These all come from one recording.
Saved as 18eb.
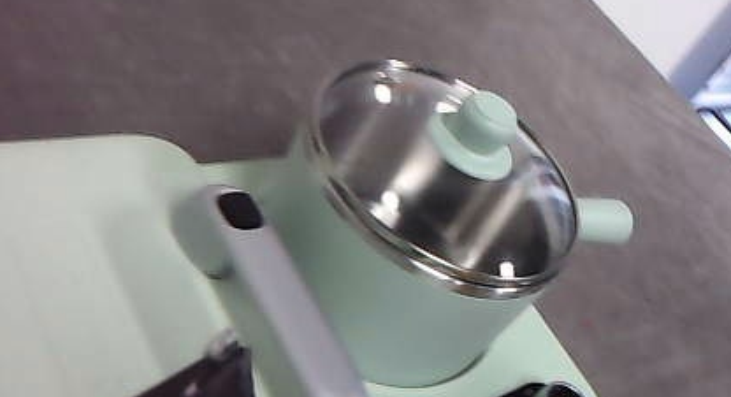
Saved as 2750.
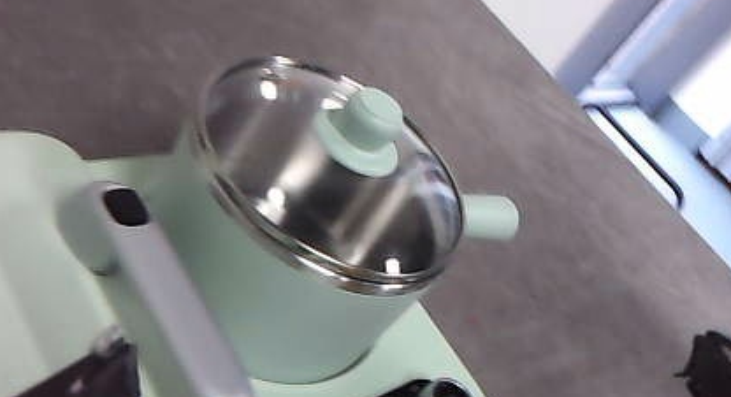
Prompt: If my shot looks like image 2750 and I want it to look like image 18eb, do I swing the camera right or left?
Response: left

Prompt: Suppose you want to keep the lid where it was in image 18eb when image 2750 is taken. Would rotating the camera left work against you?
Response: no

